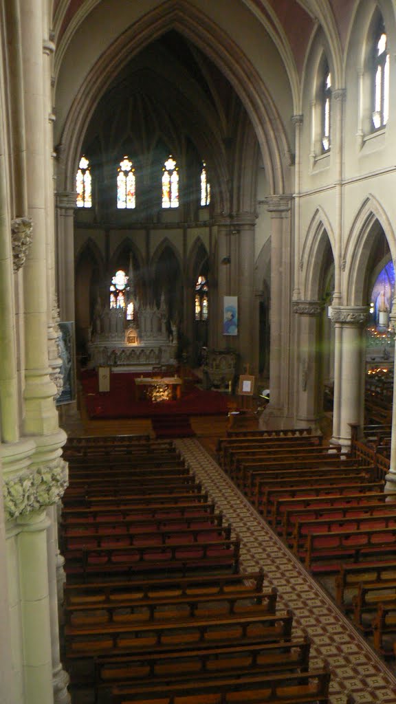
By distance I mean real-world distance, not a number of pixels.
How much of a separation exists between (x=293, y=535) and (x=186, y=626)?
5017mm

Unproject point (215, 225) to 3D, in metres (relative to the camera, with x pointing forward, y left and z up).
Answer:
(34.53, -0.86, 6.16)

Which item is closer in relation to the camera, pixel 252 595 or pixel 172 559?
pixel 252 595

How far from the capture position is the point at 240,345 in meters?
32.2

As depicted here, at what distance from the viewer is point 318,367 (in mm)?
23203

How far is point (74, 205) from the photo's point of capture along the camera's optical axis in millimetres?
24484

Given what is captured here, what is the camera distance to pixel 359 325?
19.8 meters

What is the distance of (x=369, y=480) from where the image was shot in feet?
53.3

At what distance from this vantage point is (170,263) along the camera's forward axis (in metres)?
42.5

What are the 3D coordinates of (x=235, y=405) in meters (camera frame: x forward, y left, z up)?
(27.00, -1.43, -2.06)

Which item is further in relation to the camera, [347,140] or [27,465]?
[347,140]

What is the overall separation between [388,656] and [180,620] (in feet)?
9.40

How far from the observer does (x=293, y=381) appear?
23859 mm

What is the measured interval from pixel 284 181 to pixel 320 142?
84.4 inches

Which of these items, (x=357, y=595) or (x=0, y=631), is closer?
(x=0, y=631)

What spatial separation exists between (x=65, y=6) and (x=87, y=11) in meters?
2.52

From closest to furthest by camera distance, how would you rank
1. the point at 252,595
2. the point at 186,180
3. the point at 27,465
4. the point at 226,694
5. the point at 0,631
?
the point at 0,631 < the point at 27,465 < the point at 226,694 < the point at 252,595 < the point at 186,180

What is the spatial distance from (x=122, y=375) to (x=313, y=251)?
16.1 metres

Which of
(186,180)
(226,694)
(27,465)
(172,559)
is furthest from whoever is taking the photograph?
(186,180)

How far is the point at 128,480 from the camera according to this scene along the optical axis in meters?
15.5

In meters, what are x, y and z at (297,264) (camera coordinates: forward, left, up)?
(23.14, -3.25, 2.87)

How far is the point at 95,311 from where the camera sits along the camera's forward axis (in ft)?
126

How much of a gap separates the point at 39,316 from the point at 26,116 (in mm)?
1793
